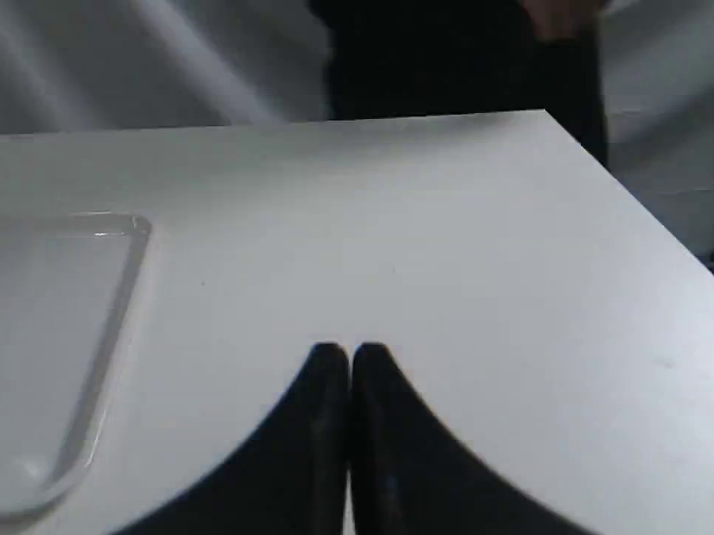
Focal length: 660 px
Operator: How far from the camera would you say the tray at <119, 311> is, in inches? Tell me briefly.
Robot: Close to 16.0 inches.
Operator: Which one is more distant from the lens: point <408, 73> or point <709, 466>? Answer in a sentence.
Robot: Point <408, 73> lies farther out.
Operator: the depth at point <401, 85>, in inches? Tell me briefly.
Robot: 28.6 inches from the camera.
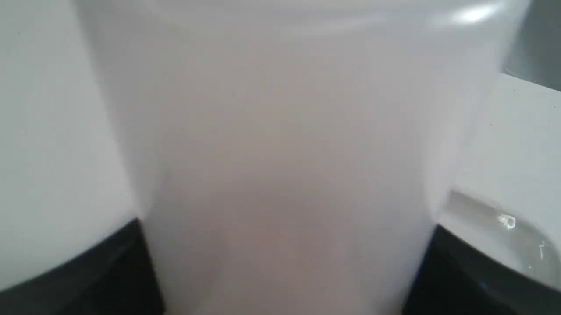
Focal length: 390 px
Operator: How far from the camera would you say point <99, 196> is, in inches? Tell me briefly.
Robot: Close to 8.3 inches.
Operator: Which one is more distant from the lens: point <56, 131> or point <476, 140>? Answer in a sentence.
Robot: Point <476, 140> lies farther out.
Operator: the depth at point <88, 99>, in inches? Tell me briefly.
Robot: 10.5 inches from the camera.
